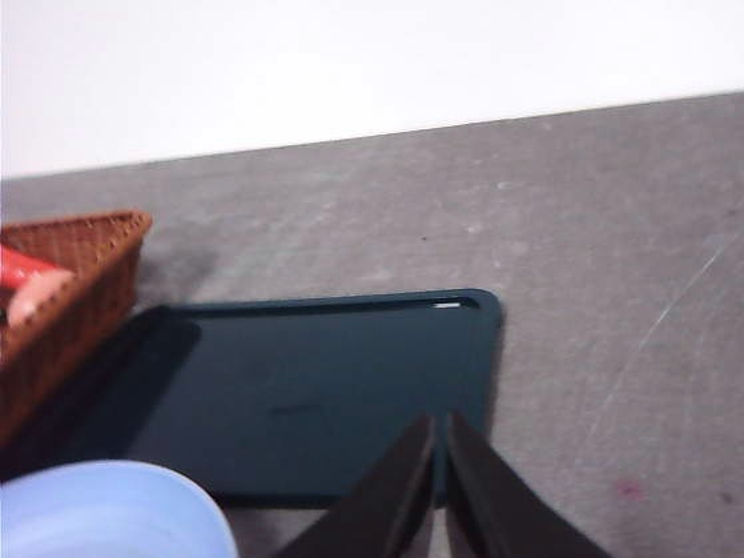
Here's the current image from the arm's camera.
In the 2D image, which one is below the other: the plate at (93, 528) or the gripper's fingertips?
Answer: the plate at (93, 528)
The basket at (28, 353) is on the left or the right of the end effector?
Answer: left
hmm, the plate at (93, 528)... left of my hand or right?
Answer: left
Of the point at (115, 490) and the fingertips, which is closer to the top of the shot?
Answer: the fingertips
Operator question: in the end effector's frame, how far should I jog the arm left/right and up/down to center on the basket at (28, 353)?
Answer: left 229 millimeters, down 86 millimeters
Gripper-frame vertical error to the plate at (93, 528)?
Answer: down 132 millimeters
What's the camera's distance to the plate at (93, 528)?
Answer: 277 millimeters
